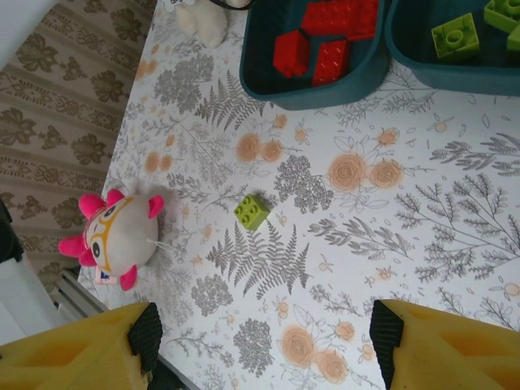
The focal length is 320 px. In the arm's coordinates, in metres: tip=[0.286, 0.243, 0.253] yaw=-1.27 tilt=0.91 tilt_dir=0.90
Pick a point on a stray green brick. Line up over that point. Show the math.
Stray green brick: at (253, 211)
Going straight down, the gripper lands at: (423, 291)
Gap right in the image: about -0.171 m
Gap up in the image: about 0.094 m
Image right, in the arm's axes = (cos(yaw), sin(yaw)) = (cos(-1.27), sin(-1.27)) = (0.296, -0.955)
Image up, in the arm's axes = (-sin(yaw), cos(yaw)) = (0.955, 0.296)
Move = gap right * image right + gap up * image up = -0.171 * (0.296, -0.955) + 0.094 * (0.955, 0.296) = (0.039, 0.191) m
Goal = tip + move = (0.286, 0.243) + (0.039, 0.191) = (0.325, 0.434) m
Length of the move = sqrt(0.039^2 + 0.191^2) = 0.195 m
Lined up already (within 0.02 m)? 0.195 >= 0.02, so no
